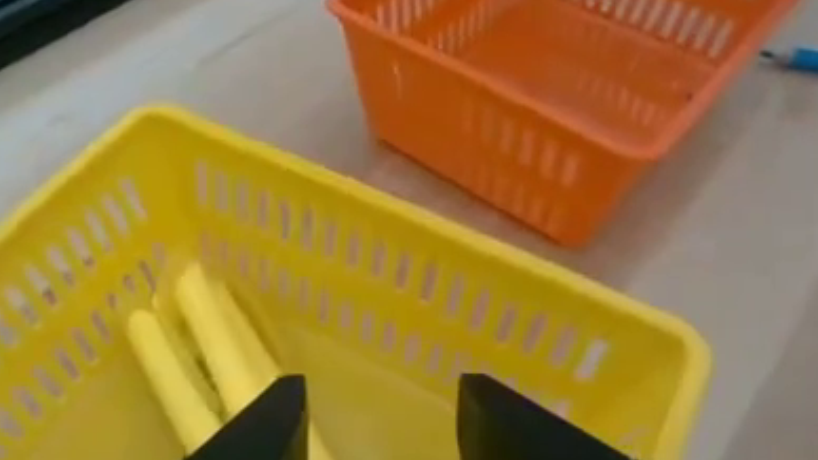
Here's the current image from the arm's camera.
Is the pencils at (x=239, y=353) within 2 cm of the gripper's line of approach? Yes or no?
No
The pencils at (x=239, y=353): how far in front of the fingers, along the direction the hand points?
6.8 cm
